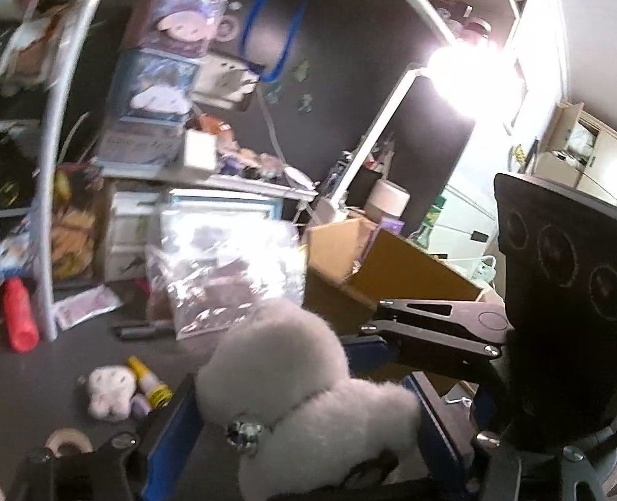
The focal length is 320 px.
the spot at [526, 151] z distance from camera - 186 centimetres
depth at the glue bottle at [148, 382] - 25 centimetres
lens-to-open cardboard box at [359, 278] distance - 40 centimetres
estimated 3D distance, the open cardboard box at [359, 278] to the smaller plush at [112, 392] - 31 centimetres
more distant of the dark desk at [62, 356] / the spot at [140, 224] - The spot at [140, 224]
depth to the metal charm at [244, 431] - 9 centimetres
